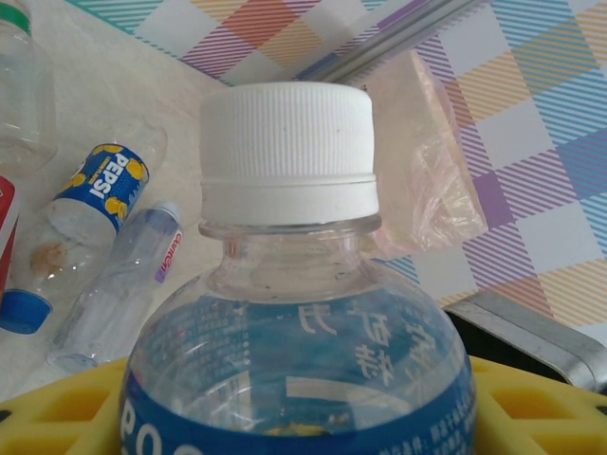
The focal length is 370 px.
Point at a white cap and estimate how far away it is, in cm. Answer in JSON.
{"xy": [286, 153], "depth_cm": 7.2}
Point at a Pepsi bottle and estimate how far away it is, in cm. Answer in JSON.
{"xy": [96, 185], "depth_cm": 30.6}
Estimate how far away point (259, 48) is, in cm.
62.0
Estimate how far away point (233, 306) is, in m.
0.073
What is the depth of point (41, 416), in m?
0.066
